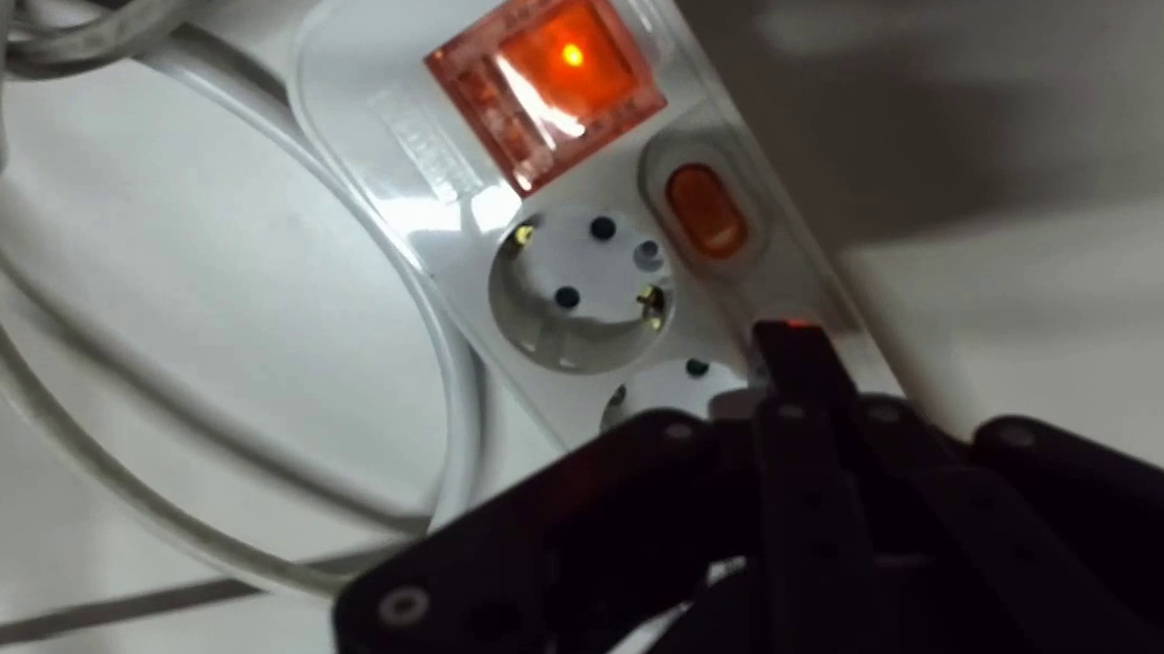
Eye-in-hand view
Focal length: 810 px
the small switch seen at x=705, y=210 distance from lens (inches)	6.6
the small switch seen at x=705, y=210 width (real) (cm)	1.2
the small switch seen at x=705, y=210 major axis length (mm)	22
